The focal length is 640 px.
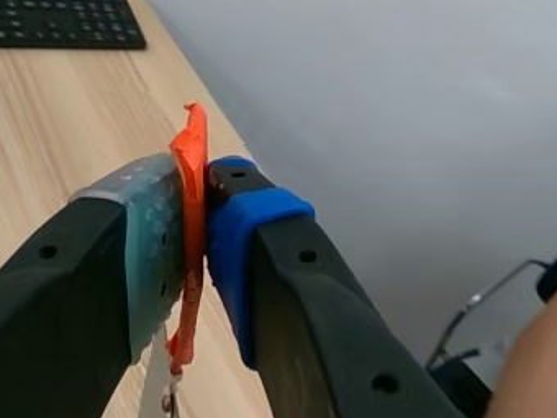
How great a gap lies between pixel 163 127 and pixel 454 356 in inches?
25.52

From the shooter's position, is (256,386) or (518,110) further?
(518,110)

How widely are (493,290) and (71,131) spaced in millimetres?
627

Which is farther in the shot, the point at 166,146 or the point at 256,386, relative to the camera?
the point at 166,146

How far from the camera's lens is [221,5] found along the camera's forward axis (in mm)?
856

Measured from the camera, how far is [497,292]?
1.01 m

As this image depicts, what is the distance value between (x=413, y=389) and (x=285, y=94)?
34.52 inches

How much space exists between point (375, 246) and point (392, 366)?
40.18 inches

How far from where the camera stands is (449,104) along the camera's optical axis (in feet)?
2.91

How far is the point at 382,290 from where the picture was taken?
1140 mm

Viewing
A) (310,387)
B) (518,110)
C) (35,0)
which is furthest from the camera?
(518,110)

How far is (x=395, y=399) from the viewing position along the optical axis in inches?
2.59

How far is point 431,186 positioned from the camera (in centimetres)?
98.1

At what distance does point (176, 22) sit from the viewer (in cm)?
88.2

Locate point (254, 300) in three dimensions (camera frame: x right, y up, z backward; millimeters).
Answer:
(-4, -15, -105)

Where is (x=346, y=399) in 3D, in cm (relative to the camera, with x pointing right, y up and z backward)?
(0.7, -1.9, -6.5)

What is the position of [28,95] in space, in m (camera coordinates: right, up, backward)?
(-0.255, 0.115, -0.640)

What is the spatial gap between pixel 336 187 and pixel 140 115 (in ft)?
1.37

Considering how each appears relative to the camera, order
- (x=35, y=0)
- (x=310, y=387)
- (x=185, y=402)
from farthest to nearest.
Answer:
1. (x=35, y=0)
2. (x=185, y=402)
3. (x=310, y=387)

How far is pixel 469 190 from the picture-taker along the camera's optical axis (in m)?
0.97

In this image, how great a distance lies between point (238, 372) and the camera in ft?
1.69

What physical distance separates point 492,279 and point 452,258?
7.7 cm
